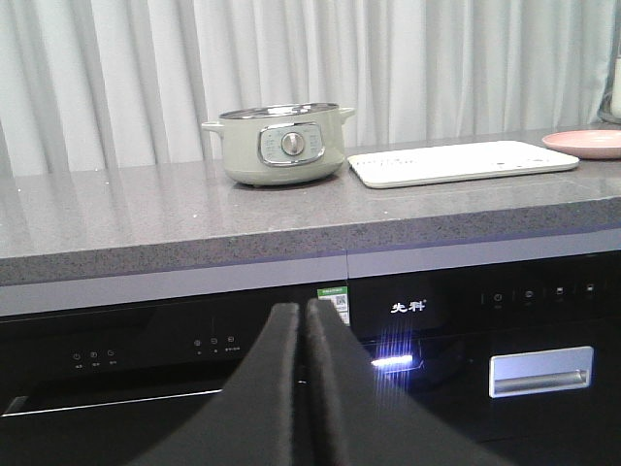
The scene depth at the surface at column 243, row 77 is 123.5 centimeters.
From the lens, the surface at column 293, row 232 is about 66.3 centimeters away.
The surface at column 39, row 17 sits 116.6 centimeters from the camera.
The depth of the surface at column 517, row 341 is 74.4 centimeters.
The image puts the surface at column 420, row 391 at a depth of 76.0 centimeters.
A straight line from the surface at column 517, row 341 to the surface at column 293, row 232 would be 39.2 centimeters long.
Looking through the camera, the surface at column 514, row 147 is about 102.5 centimeters away.
The camera sees the surface at column 549, row 152 at a depth of 91.4 centimeters.
